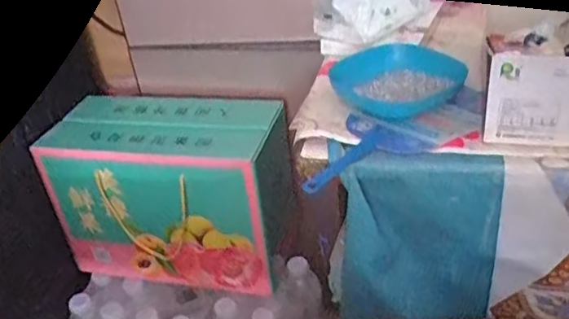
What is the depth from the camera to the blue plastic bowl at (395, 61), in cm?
66.8
